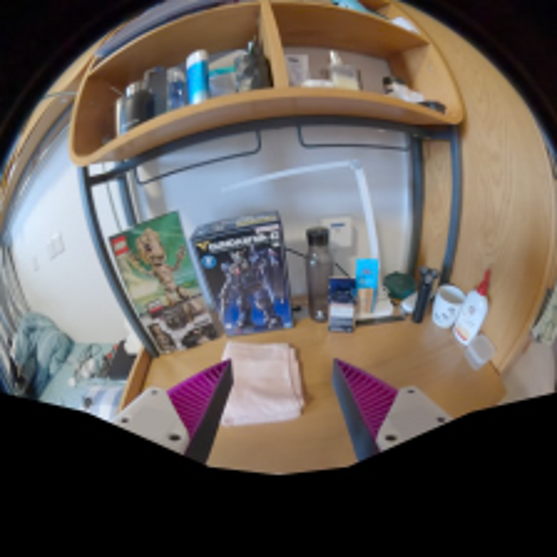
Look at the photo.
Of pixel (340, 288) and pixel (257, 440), pixel (340, 288) is higher.
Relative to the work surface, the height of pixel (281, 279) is 7 in.
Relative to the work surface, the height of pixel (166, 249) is 11 in.
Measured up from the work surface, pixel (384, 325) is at 0 in.
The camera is 17 in above the work surface.
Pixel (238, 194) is 14 in above the work surface.
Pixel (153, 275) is 9 in above the work surface.
